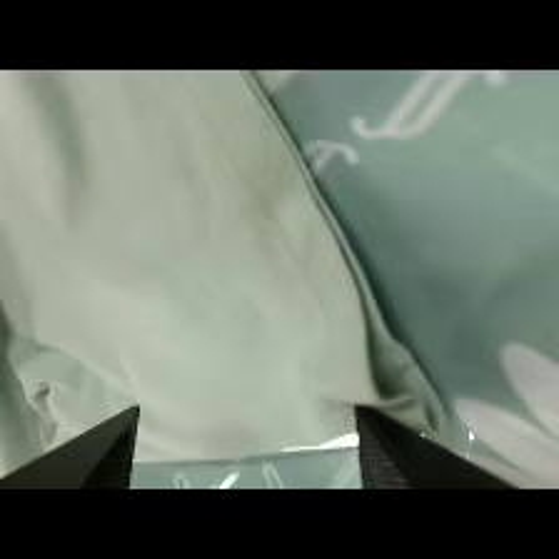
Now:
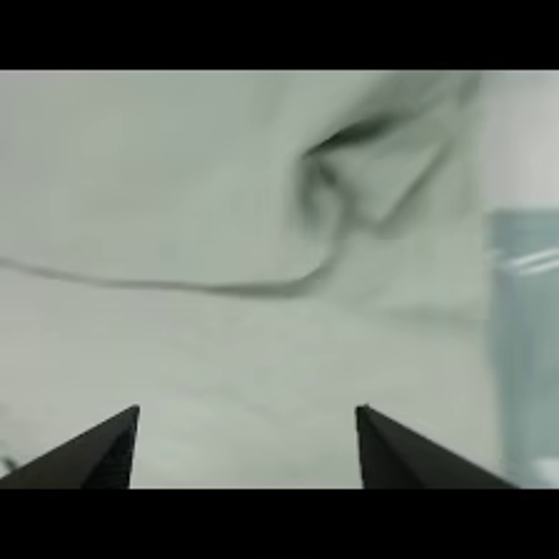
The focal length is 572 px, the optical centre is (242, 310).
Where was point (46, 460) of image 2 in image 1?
on the gripper
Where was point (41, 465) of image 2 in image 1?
on the gripper
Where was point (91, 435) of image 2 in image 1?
on the gripper
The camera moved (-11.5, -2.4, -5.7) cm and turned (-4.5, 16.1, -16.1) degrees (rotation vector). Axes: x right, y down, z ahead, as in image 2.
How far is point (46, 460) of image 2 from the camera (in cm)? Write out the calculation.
Same point in image 1: it moves with the camera, so can't triangulate
Estimated depth ~ 14.7 cm
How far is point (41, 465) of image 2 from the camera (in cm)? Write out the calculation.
Same point in image 1: it moves with the camera, so can't triangulate
Estimated depth ~ 14.4 cm
